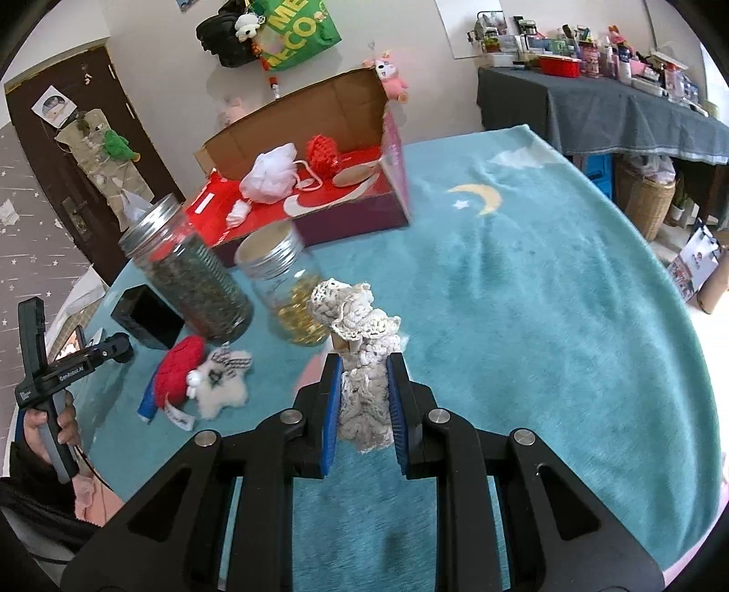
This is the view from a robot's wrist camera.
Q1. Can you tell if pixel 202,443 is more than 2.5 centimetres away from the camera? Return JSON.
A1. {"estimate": true}

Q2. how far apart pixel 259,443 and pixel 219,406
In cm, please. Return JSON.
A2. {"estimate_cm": 13.5}

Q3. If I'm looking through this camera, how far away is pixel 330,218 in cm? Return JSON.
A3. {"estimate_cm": 24.1}

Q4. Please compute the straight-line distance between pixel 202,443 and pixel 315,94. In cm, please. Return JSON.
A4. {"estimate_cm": 47.0}

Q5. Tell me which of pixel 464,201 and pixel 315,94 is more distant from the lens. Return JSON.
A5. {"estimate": "pixel 315,94"}

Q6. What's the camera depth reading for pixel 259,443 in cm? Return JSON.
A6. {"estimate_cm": 6.4}

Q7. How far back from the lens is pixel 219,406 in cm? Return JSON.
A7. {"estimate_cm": 17.0}

